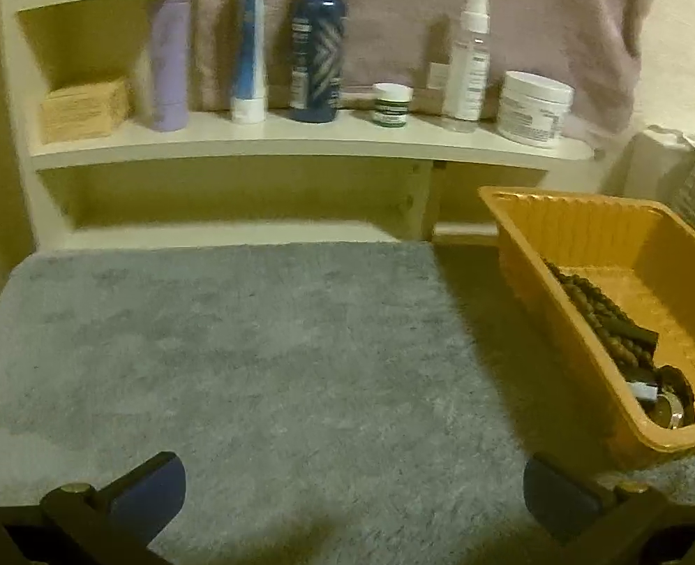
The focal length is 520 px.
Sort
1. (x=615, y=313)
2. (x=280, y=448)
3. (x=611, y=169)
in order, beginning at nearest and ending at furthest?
(x=280, y=448)
(x=615, y=313)
(x=611, y=169)

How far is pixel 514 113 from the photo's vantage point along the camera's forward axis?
1.357 ft

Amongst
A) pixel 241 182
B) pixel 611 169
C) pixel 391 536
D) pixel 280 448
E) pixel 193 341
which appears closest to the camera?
pixel 391 536

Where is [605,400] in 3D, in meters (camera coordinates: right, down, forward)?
(0.142, 0.063, 0.257)

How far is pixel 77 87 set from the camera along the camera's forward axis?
1.191 ft

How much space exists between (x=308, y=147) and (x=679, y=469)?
33.7 cm

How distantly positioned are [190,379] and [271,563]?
4.94 inches

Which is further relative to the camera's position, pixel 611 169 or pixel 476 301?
pixel 611 169

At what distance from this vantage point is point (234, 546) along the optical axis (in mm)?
210

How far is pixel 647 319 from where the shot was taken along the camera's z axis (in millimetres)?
383

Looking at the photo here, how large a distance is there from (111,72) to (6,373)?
0.273 metres

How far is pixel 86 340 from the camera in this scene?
12.26 inches

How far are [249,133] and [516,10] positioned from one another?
260 millimetres

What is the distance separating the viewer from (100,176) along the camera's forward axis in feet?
1.508

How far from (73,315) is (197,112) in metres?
0.204

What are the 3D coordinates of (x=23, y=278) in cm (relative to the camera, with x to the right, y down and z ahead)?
(-26.0, -0.9, 36.1)

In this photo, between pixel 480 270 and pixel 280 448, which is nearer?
pixel 280 448

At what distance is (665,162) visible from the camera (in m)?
0.490

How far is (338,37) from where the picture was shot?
0.374 metres

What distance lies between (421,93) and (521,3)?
129 mm

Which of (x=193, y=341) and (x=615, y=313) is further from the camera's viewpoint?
(x=615, y=313)

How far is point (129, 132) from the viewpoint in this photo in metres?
0.383

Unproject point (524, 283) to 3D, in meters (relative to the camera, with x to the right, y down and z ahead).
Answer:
(0.129, 0.000, 0.366)
